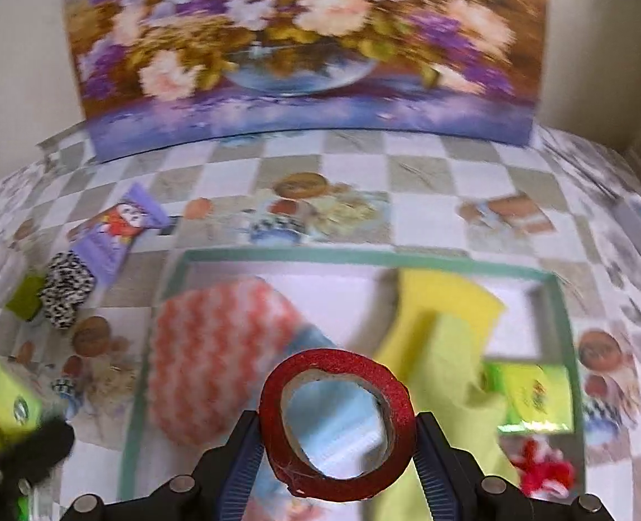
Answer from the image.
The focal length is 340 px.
Quick sanity check: the tray near (356, 259) more than 0.2 m out from the camera?
Yes
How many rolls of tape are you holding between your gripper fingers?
You are holding one roll of tape.
How far is the spot near (459, 401) located from the tray near (356, 259)?
0.125 m
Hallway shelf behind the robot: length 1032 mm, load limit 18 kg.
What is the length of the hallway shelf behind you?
1032 mm
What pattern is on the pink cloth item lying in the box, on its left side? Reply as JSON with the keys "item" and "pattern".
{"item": "pink cloth item", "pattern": "wavy or zigzag stripes in pink and white"}
Work out which of the spot at (395, 471) and the red tape roll near (336, 432) is closer to the camera.
The spot at (395, 471)
Check if the spot near (459, 401) is closer to camera than the spot near (445, 298).
Yes
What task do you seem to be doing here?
Moving a roll of tape
